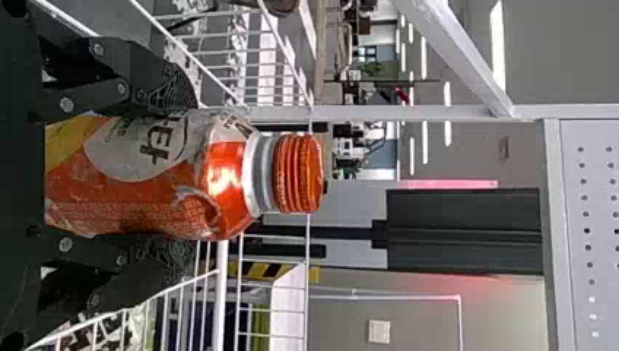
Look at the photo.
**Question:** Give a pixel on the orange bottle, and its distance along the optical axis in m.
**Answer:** x=219, y=176, 0.14 metres

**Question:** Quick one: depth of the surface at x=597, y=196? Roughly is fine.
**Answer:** It's 0.31 metres away.

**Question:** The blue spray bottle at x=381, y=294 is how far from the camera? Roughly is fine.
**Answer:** I don't see the blue spray bottle anywhere in the frame.

